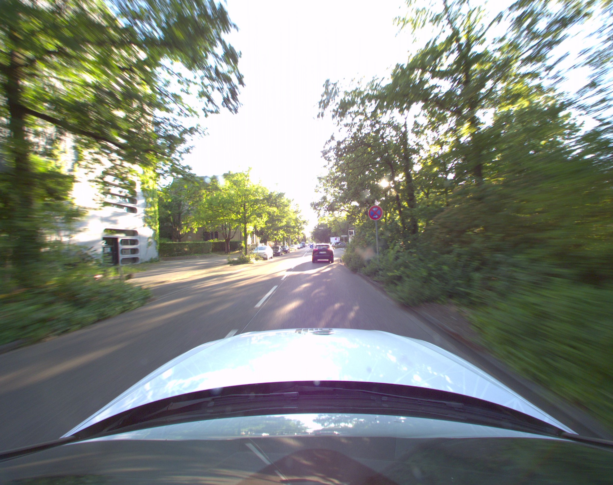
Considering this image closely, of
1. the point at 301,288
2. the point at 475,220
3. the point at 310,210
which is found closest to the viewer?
the point at 475,220

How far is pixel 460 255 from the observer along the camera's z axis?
4.96 metres

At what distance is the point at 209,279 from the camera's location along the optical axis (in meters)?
11.1

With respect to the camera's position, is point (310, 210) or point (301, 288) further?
point (310, 210)

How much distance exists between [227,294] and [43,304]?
3805mm

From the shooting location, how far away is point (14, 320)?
4.03 m

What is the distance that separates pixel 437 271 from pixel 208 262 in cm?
2071

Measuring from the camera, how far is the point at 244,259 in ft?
68.3

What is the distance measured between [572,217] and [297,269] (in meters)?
11.4

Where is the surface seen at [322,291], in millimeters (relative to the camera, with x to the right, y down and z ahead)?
(359, 1566, 7213)

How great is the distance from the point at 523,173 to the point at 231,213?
2136 cm

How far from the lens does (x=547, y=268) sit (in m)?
3.10

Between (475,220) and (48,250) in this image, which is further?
(48,250)

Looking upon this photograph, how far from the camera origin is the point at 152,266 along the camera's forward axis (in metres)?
18.4

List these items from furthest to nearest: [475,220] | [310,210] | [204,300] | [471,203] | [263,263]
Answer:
[310,210], [263,263], [204,300], [471,203], [475,220]

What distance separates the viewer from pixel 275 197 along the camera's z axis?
846 inches

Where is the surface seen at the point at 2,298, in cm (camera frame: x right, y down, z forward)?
(-589, 108, 438)

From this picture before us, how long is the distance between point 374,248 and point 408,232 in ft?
6.98

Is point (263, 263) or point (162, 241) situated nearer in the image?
point (263, 263)

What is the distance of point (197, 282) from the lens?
10.3 metres

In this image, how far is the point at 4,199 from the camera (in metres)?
9.03

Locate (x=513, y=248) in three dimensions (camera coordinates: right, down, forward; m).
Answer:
(3.68, 0.13, 4.16)

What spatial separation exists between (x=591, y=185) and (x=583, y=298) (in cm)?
165
